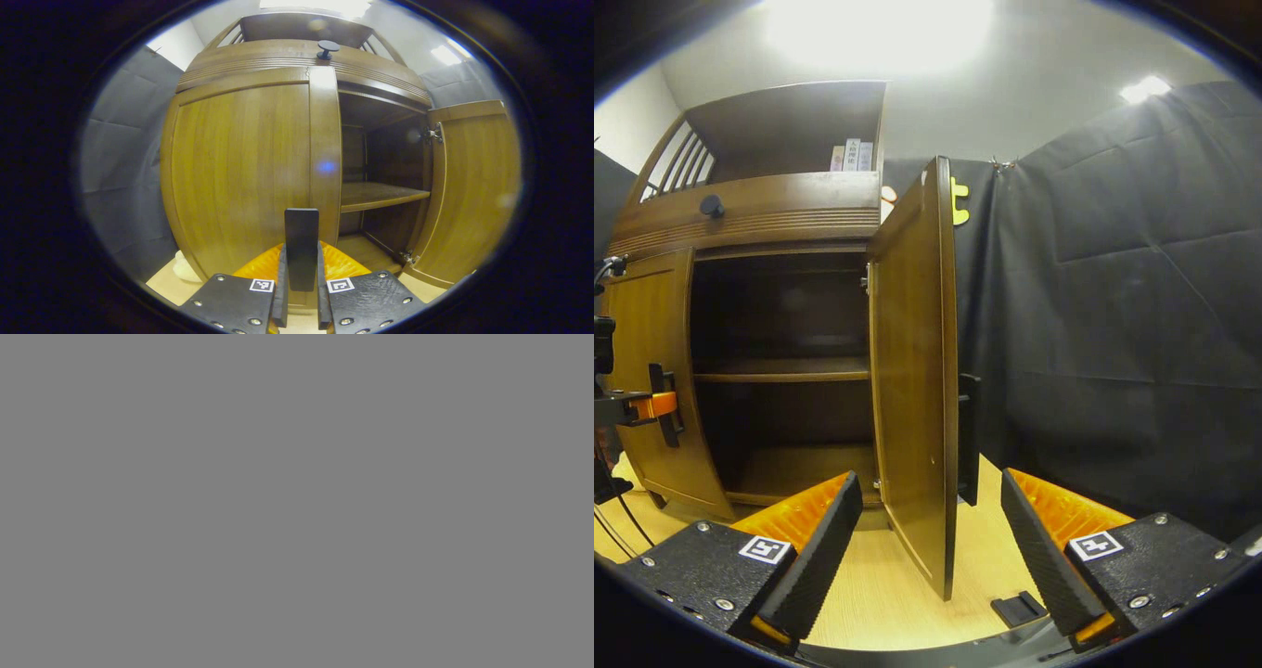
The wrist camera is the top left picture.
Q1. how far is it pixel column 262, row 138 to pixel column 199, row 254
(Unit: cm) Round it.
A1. Roughly 30 centimeters.

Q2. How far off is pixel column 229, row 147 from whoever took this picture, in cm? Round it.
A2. Roughly 20 centimeters.

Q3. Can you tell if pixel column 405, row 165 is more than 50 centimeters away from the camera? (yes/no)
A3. No.

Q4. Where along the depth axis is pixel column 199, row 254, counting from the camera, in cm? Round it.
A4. Roughly 21 centimeters.

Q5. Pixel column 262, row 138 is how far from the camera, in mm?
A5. Roughly 203 millimeters.

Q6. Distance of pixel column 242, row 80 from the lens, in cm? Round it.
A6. Roughly 19 centimeters.

